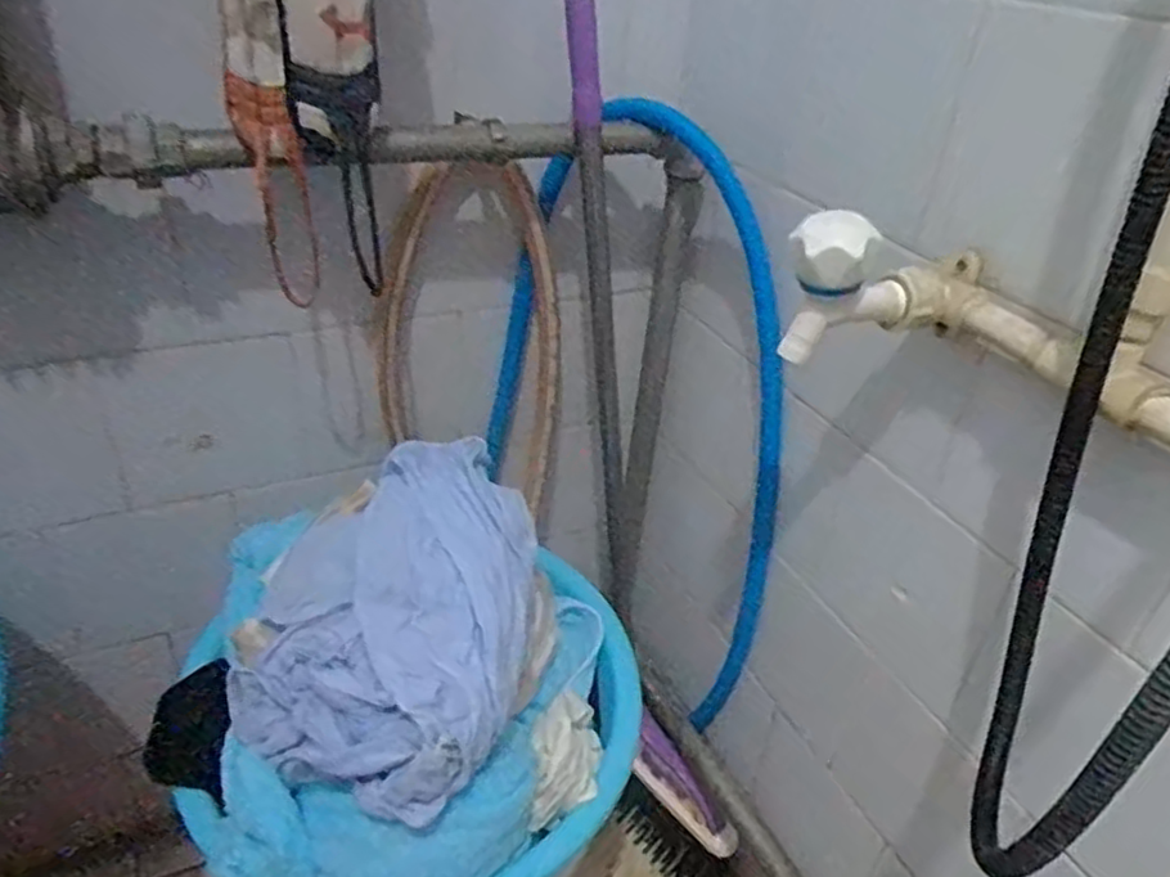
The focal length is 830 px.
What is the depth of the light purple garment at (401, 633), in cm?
54.3
